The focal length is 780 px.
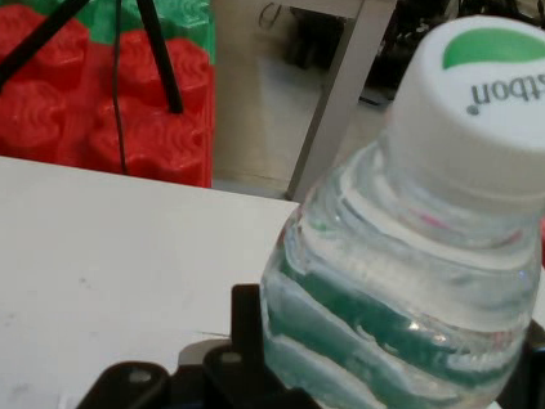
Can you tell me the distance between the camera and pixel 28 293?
1.770 ft

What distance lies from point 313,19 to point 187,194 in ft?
4.516

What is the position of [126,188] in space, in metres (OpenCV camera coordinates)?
(-0.123, -0.014, 0.651)

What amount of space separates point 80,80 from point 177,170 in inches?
8.83

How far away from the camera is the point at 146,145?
30.88 inches

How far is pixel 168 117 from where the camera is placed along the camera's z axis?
83.3 centimetres

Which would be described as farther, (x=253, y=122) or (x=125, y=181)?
(x=253, y=122)

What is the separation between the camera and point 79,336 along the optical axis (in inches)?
20.63

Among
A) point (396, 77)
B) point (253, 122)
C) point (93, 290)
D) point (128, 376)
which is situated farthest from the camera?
point (396, 77)

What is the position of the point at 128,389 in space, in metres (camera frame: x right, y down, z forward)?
(-0.024, 0.030, 0.127)

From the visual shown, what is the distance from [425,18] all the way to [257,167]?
66.7cm

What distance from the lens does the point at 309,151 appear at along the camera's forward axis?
1.314 meters

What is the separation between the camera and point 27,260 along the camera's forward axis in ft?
1.846

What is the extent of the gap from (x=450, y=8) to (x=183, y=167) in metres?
1.378

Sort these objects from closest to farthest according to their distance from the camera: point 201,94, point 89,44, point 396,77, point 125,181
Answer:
1. point 125,181
2. point 201,94
3. point 89,44
4. point 396,77

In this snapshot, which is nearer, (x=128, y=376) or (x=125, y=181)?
(x=128, y=376)

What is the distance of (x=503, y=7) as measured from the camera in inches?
94.60

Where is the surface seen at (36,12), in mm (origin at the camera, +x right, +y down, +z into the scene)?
(-303, -248, 984)

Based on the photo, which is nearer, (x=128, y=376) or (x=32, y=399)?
(x=128, y=376)

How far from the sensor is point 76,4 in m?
0.747

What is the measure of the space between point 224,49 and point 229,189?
22.21 inches

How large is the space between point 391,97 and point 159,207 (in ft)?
4.832

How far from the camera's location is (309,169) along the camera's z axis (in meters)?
1.338
